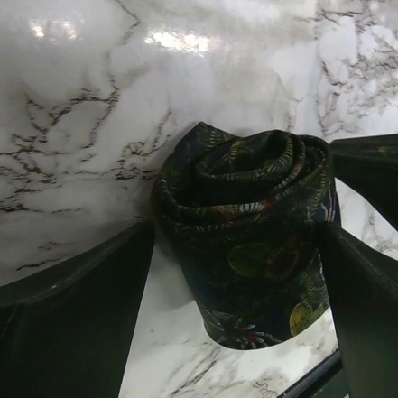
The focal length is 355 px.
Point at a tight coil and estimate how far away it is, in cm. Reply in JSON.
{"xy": [246, 208], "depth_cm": 12.5}
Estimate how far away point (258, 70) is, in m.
0.18
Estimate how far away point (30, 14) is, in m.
0.11
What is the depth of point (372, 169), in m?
0.16
